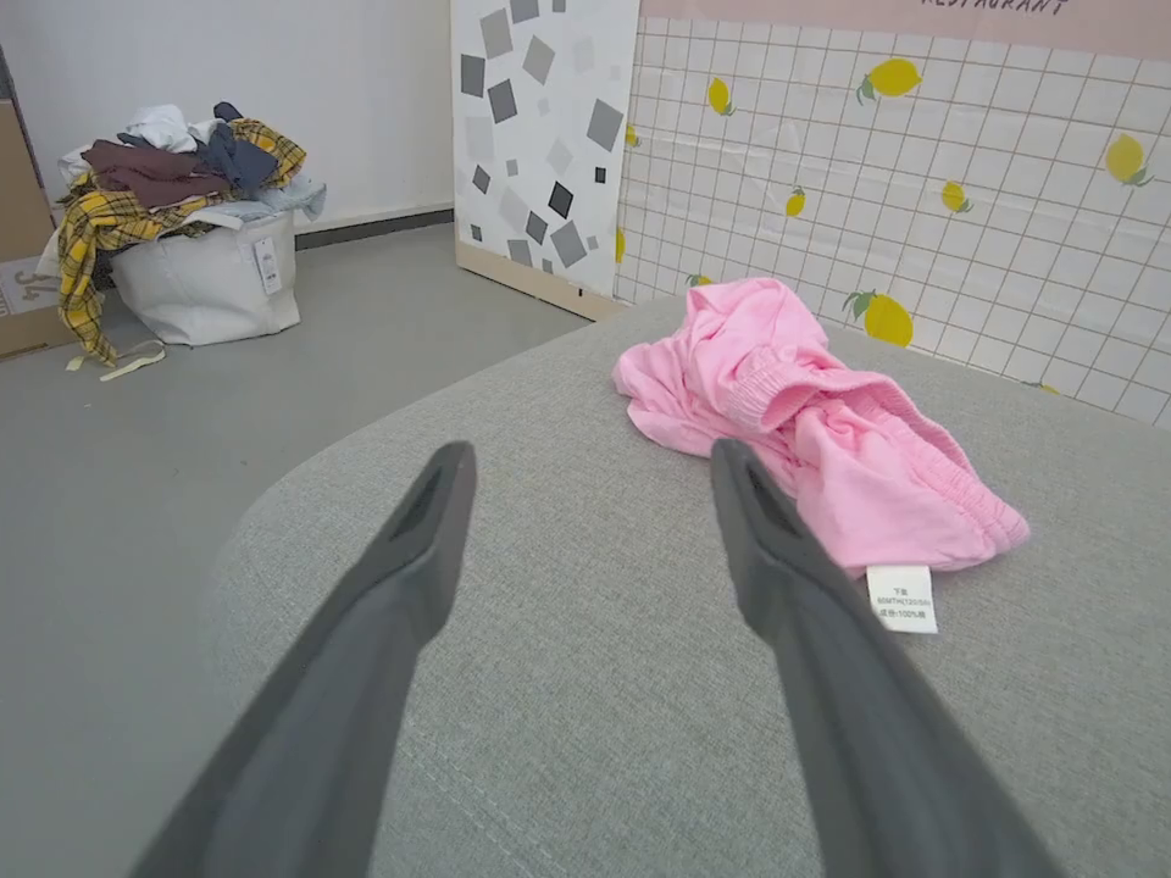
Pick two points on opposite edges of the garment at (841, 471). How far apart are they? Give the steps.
Real span ≈ 17.1 cm
Edges: (680, 330), (952, 568)
Span in pixels = √((952 - 680)² + (568 - 330)²) = 361 px
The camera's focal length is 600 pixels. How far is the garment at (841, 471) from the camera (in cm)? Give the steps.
Distance = focal length · real span / span in pixels = 600 · 17.1 / 361 = 28.4 cm
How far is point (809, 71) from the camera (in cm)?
87.6
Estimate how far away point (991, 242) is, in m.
0.806
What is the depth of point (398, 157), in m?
1.751
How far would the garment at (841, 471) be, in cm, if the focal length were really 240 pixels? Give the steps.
Distance = focal length · real span / span in pixels = 240 · 17.1 / 361 = 11.4 cm
